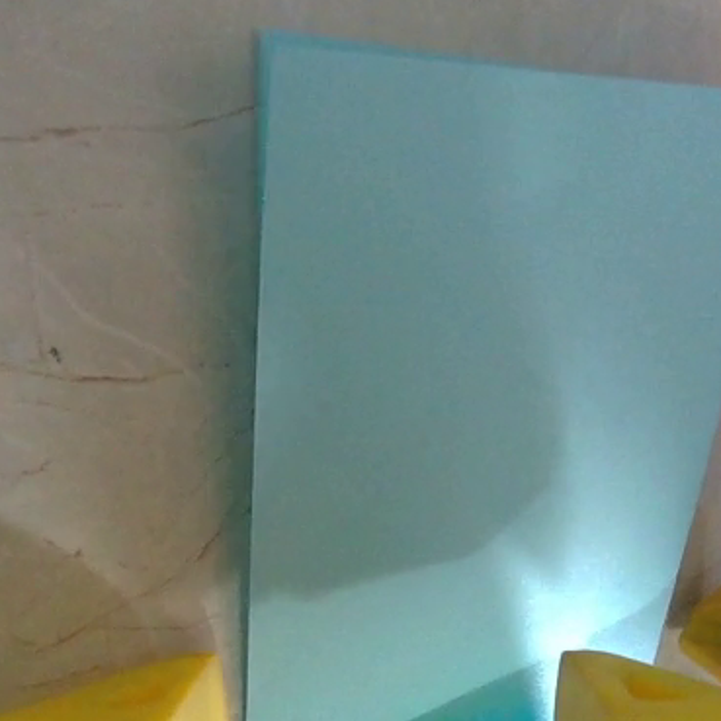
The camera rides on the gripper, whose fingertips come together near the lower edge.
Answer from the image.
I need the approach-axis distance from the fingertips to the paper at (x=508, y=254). I'd say 2.6 centimetres.
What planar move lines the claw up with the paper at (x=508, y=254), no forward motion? Adjust 1.5 centimetres to the right and 4.7 centimetres up.
